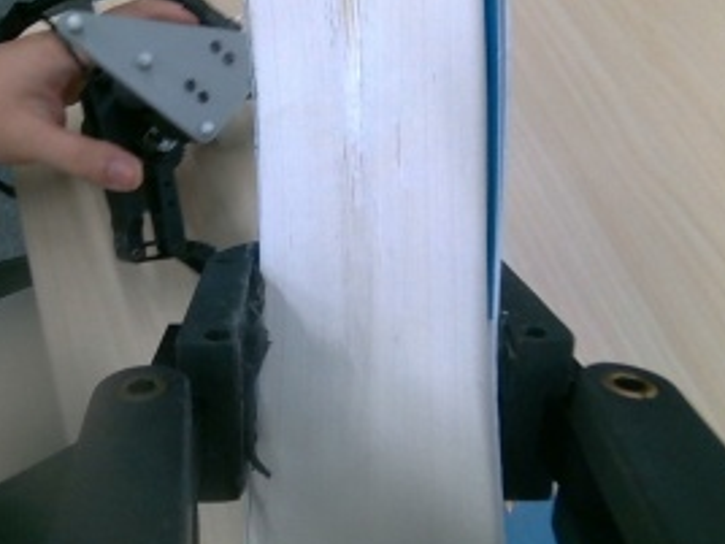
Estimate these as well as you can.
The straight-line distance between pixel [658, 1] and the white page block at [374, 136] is 40.8 cm.
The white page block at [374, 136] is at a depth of 8.2 cm.
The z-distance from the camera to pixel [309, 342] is 8.6 cm.
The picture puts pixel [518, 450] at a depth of 8.4 cm.
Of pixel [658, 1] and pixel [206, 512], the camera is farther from pixel [658, 1].
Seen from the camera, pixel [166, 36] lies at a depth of 22.1 cm.
